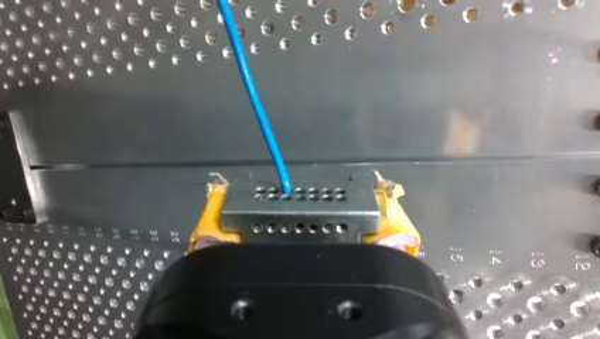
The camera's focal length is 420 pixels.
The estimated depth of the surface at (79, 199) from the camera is 0.353 meters.
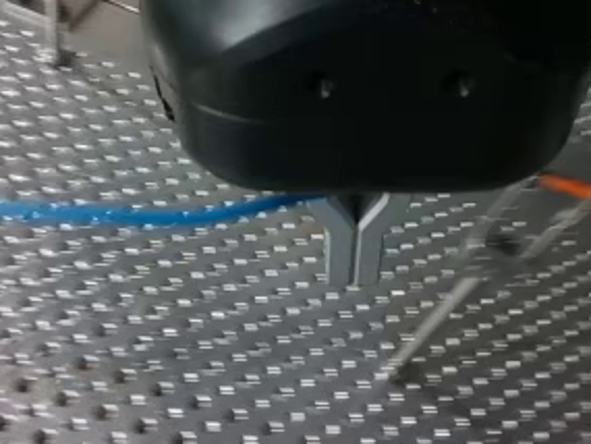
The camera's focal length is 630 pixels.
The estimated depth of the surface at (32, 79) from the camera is 0.425 meters.
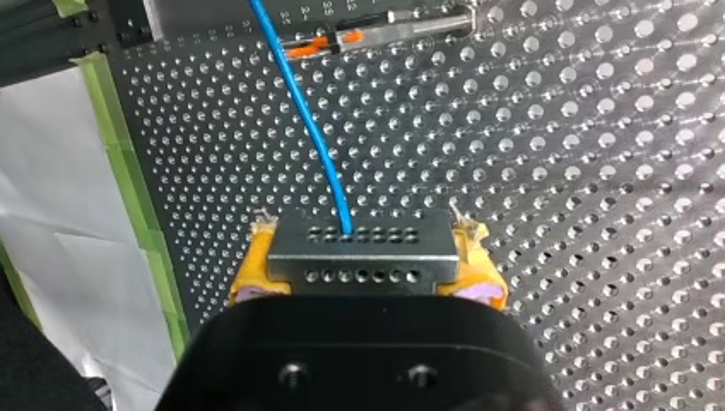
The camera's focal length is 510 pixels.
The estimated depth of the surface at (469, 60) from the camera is 0.333 meters.
